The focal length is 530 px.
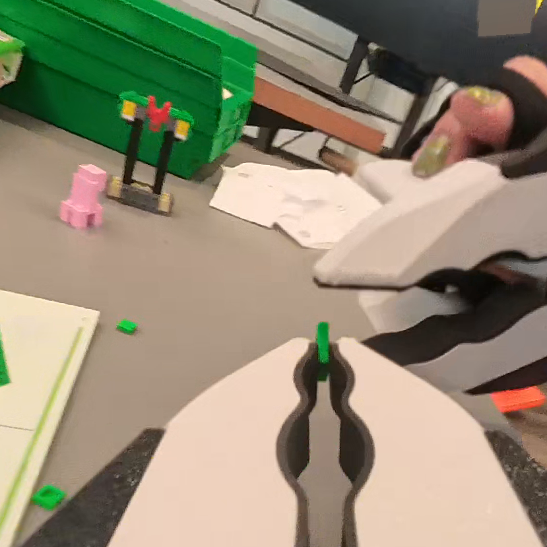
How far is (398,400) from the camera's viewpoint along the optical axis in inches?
3.89

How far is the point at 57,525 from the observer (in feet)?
0.243

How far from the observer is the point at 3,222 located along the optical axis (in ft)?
1.226

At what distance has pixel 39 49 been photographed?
22.14 inches

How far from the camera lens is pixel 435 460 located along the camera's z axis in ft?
0.269

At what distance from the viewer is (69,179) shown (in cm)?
48.2
